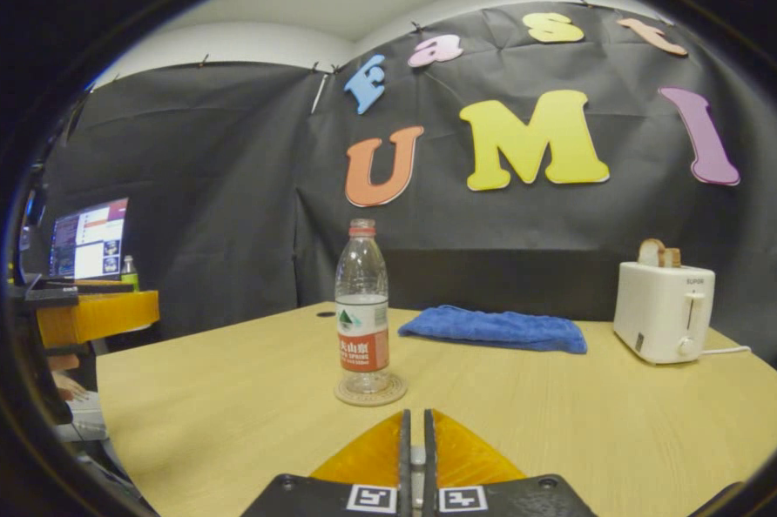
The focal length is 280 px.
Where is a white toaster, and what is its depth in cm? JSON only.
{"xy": [652, 315], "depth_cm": 30.4}
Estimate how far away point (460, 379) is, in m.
0.352
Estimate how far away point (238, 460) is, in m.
0.156
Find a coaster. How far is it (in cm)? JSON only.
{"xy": [389, 393], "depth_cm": 30.8}
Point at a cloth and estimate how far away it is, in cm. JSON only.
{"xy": [513, 331], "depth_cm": 49.0}
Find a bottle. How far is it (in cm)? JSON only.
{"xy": [362, 271], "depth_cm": 28.2}
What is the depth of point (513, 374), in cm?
35.5
